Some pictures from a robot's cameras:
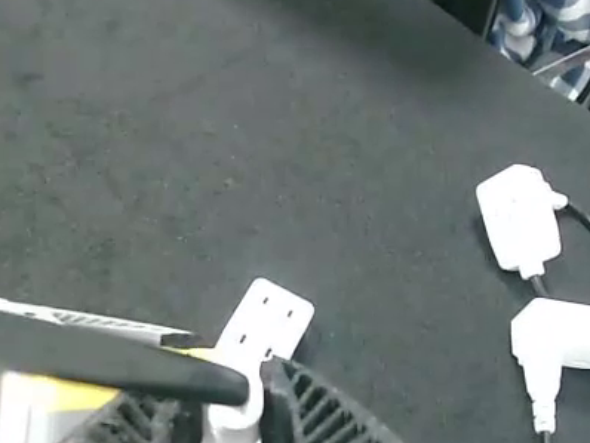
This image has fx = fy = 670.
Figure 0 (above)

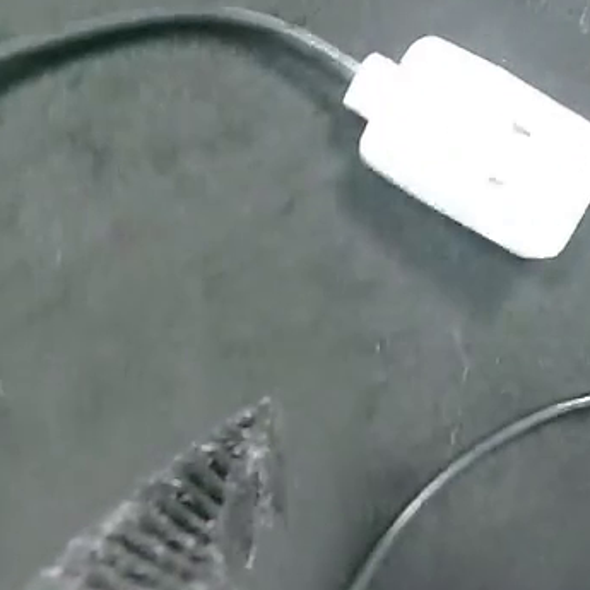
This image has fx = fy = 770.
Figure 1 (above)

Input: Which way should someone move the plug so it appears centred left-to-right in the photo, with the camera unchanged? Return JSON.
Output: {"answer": "left"}
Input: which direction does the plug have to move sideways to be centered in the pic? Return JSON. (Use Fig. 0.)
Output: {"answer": "left"}
